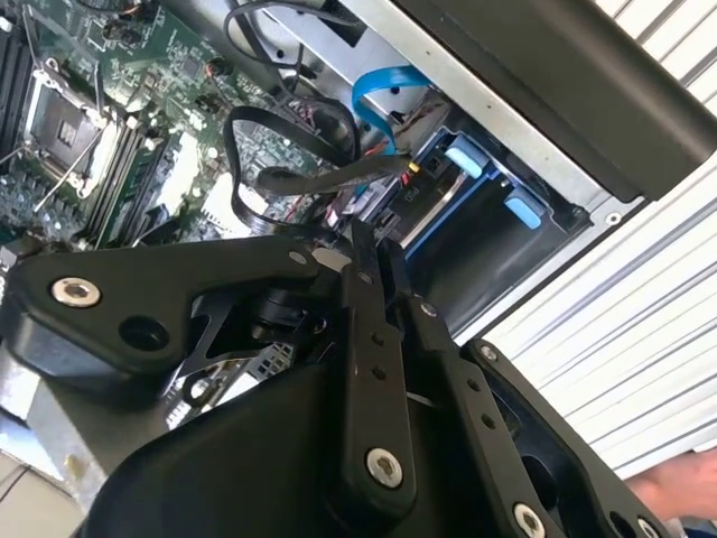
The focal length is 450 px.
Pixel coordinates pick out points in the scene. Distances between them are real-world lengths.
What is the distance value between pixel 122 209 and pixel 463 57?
332 mm

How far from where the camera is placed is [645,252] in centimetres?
32.3

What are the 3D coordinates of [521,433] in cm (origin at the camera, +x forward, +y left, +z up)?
(10.2, -3.8, -3.9)

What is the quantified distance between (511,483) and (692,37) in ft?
1.011

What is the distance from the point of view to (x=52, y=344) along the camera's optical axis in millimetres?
64

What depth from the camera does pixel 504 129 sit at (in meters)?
0.156

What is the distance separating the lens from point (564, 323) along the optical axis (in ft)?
1.205

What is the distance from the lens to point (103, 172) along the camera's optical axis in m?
0.384

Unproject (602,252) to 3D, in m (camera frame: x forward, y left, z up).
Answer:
(0.332, -0.185, 0.011)

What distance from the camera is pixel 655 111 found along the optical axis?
0.472 ft

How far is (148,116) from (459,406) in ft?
1.184

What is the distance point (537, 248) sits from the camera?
195mm

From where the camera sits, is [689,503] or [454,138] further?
[689,503]

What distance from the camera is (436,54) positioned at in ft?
0.495

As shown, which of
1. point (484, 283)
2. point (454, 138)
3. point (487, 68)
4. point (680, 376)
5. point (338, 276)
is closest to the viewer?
point (338, 276)

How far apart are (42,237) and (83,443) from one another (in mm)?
471

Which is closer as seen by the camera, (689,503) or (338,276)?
(338,276)

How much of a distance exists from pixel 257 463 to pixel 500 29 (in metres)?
0.145

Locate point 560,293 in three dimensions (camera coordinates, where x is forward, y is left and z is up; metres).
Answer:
(0.357, -0.165, -0.021)

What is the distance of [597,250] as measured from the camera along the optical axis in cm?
33.3

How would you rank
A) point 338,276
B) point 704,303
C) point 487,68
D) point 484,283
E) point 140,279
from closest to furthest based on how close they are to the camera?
point 140,279 → point 338,276 → point 487,68 → point 484,283 → point 704,303

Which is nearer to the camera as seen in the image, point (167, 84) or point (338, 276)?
point (338, 276)

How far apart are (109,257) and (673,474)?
66.8cm
